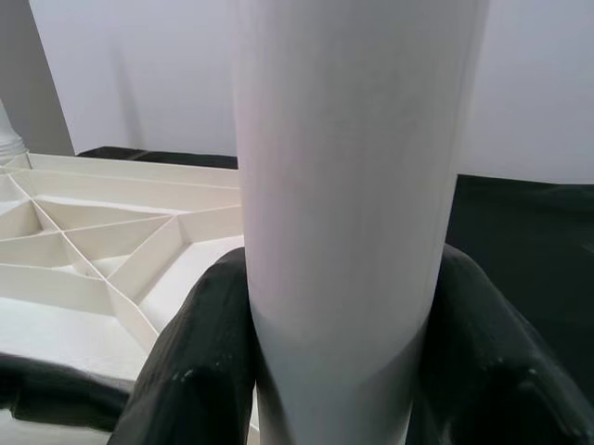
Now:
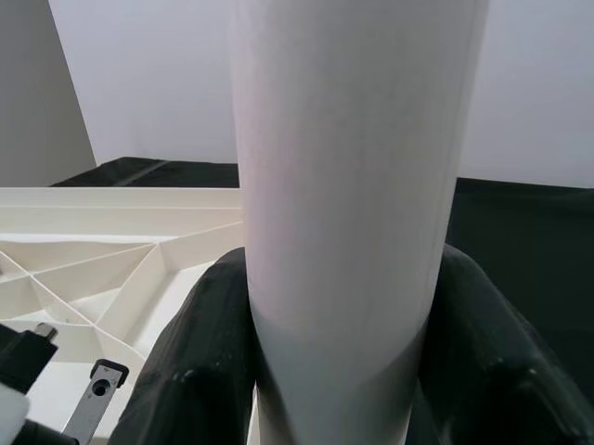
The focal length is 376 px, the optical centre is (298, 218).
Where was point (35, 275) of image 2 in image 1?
[66, 233]
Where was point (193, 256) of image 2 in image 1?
[208, 234]
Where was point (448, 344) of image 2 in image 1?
on the gripper
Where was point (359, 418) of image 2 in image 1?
on the gripper
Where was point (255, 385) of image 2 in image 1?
on the gripper
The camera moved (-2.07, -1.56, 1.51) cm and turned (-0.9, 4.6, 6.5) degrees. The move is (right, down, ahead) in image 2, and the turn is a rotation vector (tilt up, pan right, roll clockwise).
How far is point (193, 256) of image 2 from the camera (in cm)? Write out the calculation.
Match in image 1: (208, 234)
Lens distortion: small
Without the rotation = (208, 234) rotated by (0.9, -4.6, -6.5) degrees = (178, 240)
Parallax in y = 240 − 256 = -16 px
Pixels from centre = 240 − 218 = 22 px
Depth = (focal length × move down − pixels from centre × move ahead) ÷ parallax = (376 × (-1.56) − 22 × 1.51) ÷ (-16) = (-586.56 − 33.22) ÷ (-16) = -619.78 ÷ (-16) = 38.7 cm
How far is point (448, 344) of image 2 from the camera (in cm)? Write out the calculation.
Match in image 1: it moves with the camera, so can't triangulate
Depth by eye ≈ 6.3 cm
